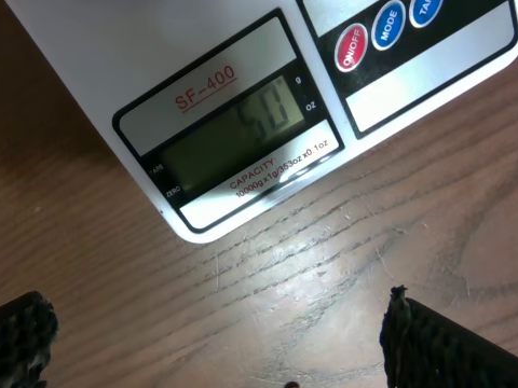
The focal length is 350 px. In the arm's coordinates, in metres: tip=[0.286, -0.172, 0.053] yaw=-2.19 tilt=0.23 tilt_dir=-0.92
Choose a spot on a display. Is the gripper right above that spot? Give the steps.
Display: pixel (232, 140)
Spot straight below the gripper: (210, 248)
Offset right in the image ≈ 0.007 m
Offset up in the image ≈ 0.045 m
Image right, in the arm's axes = (cos(yaw), sin(yaw)) = (cos(-2.19), sin(-2.19)) = (-0.580, -0.814)
Image up, in the arm's axes = (-sin(yaw), cos(yaw)) = (0.814, -0.580)
Move = offset right × image right + offset up × image up = 0.007 × (-0.580, -0.814) + 0.045 × (0.814, -0.580) = (0.033, -0.032) m
Goal = tip + move = (0.286, -0.172) + (0.033, -0.032) = (0.319, -0.204) m
Distance to move = √(0.033² + (-0.032)²) = 0.046 m
Lined up (within 0.02 m)? 0.046 ≥ 0.02, so no
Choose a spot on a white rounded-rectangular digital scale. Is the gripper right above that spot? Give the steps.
White rounded-rectangular digital scale: pixel (236, 92)
Spot straight below the gripper: (210, 248)
Offset right in the image ≈ 0.009 m
Offset up in the image ≈ 0.062 m
Image right, in the arm's axes = (cos(yaw), sin(yaw)) = (cos(-2.19), sin(-2.19)) = (-0.580, -0.814)
Image up, in the arm's axes = (-sin(yaw), cos(yaw)) = (0.814, -0.580)
Move = offset right × image right + offset up × image up = 0.009 × (-0.580, -0.814) + 0.062 × (0.814, -0.580) = (0.045, -0.043) m
Goal = tip + move = (0.286, -0.172) + (0.045, -0.043) = (0.331, -0.215) m
Distance to move = √(0.045² + (-0.043)²) = 0.062 m
Lined up (within 0.02 m)? 0.062 ≥ 0.02, so no
